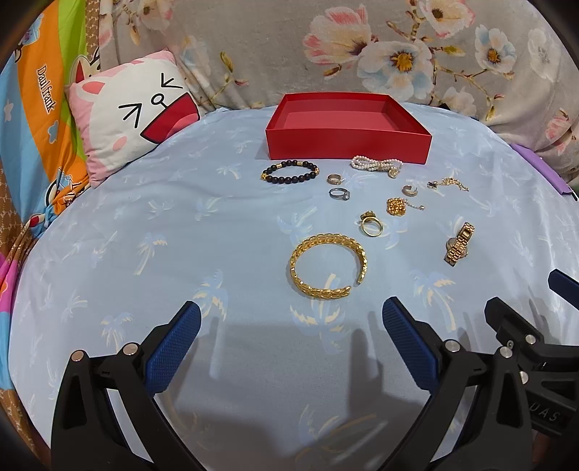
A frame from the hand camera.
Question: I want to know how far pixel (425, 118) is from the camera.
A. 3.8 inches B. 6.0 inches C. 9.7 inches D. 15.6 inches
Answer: D

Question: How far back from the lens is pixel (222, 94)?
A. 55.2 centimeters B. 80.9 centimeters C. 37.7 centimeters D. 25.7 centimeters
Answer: A

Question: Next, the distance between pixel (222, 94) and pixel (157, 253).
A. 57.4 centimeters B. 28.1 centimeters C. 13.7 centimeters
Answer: A

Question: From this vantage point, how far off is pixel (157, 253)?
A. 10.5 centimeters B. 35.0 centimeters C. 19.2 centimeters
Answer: C

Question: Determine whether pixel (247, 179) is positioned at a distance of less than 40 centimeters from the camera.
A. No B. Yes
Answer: B

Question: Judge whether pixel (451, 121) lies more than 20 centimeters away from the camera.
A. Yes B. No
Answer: A

